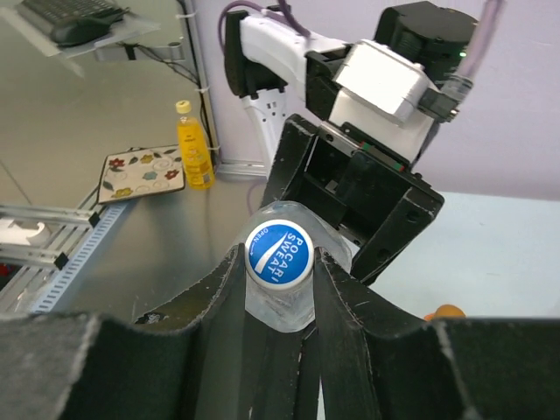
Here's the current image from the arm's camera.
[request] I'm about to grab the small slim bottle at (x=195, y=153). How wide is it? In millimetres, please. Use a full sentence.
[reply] A gripper closing on the small slim bottle at (x=195, y=153) needs an opening of about 62 mm.
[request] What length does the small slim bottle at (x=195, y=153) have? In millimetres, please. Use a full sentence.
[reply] Along its longest axis, the small slim bottle at (x=195, y=153) measures 221 mm.
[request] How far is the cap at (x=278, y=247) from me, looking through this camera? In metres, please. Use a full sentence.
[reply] Relative to the camera, the cap at (x=278, y=247) sits at a depth of 0.134 m.
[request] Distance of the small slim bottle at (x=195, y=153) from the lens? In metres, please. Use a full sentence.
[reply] Looking through the camera, the small slim bottle at (x=195, y=153) is about 0.800 m away.
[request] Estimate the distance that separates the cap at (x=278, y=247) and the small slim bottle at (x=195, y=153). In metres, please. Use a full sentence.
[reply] The small slim bottle at (x=195, y=153) lies at a distance from the cap at (x=278, y=247) of about 0.713 m.
